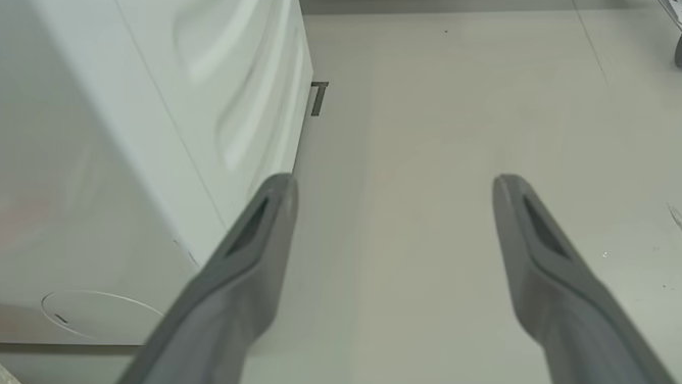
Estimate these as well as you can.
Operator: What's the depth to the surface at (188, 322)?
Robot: 0.071 m
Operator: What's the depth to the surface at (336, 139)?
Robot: 0.709 m
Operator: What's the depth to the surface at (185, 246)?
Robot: 0.359 m
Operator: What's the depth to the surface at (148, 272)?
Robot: 0.385 m
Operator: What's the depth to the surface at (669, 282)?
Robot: 0.501 m
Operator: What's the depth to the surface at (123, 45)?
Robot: 0.284 m
